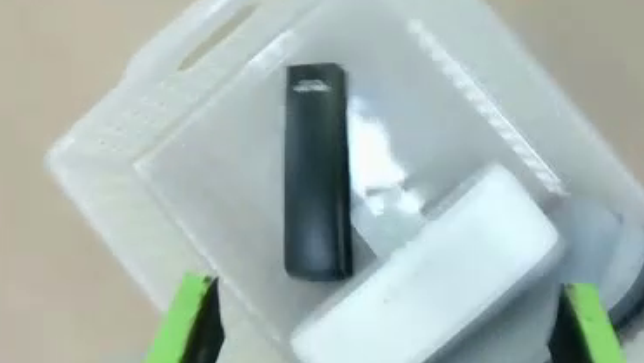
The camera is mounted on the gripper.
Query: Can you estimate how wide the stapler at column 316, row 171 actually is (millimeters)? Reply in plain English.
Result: The stapler at column 316, row 171 is approximately 34 mm in width.
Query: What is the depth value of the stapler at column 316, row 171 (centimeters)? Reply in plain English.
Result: Seen from the camera, the stapler at column 316, row 171 lies at a depth of 31.3 cm.
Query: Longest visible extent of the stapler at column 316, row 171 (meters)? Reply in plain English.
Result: Measured along its longest side, the stapler at column 316, row 171 is about 0.113 m.
